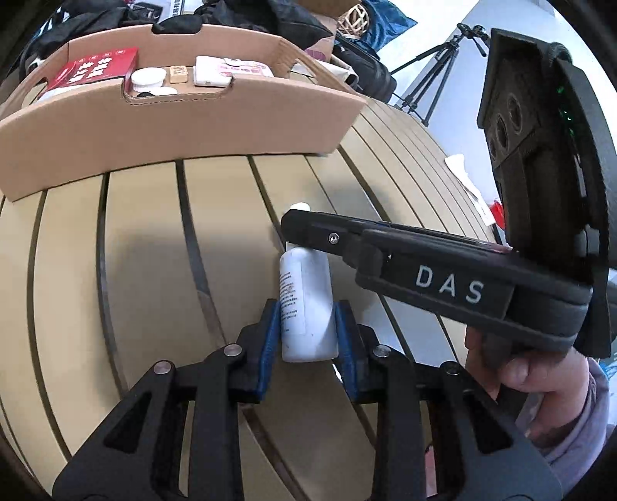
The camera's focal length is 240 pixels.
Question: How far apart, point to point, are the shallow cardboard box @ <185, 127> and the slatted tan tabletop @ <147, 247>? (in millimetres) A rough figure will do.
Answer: 80 mm.

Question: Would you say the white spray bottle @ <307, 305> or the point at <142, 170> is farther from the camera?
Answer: The point at <142, 170>.

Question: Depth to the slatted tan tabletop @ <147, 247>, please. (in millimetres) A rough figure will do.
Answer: 114 mm.

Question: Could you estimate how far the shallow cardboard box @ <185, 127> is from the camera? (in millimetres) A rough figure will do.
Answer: 128 mm.

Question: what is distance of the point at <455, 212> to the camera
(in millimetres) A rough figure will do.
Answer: 326 mm.

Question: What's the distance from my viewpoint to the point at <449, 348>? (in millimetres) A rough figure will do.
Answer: 175 mm.

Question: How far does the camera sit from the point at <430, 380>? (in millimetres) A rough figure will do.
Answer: 63 mm.

